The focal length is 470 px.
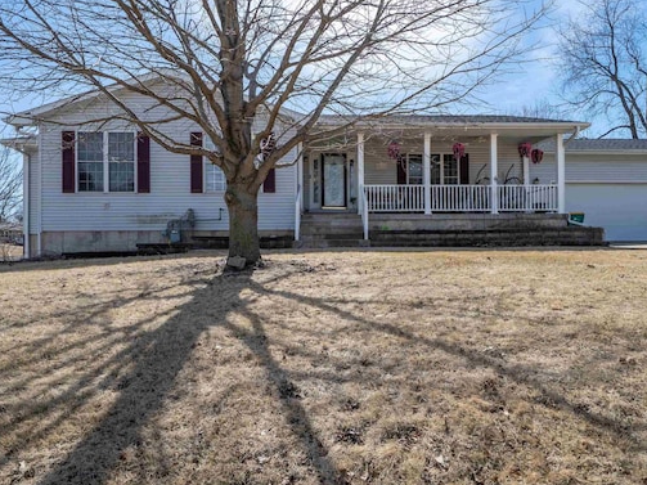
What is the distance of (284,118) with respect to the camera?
25.0 feet

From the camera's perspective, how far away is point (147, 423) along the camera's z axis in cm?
258

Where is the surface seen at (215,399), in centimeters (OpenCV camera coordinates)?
(-63, 91, 278)

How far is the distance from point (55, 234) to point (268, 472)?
12221 millimetres

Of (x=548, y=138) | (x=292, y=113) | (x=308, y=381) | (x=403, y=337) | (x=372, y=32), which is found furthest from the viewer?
(x=548, y=138)

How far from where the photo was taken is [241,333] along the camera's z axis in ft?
12.4

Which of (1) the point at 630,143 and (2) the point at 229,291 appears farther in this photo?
(1) the point at 630,143

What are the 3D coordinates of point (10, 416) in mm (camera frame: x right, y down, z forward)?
(-1741, 968, 2710)

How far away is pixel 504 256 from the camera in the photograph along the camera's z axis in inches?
294

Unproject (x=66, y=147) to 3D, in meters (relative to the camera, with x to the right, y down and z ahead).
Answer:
(-3.85, -1.43, 7.16)

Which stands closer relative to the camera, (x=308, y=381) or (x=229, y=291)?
(x=308, y=381)

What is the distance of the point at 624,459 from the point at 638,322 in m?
1.93

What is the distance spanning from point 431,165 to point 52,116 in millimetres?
10459

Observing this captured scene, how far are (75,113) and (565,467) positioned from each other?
1299cm

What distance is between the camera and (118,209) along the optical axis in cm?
1237

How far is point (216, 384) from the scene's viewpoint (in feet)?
9.70

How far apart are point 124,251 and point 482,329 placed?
1065 centimetres

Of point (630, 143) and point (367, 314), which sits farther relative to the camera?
point (630, 143)

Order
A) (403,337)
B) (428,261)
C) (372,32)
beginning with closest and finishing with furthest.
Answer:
(403,337), (372,32), (428,261)

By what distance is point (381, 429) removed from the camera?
7.87ft

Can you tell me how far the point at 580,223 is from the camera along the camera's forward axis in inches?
514

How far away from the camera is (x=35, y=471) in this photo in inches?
88.7

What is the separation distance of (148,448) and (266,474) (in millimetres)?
648
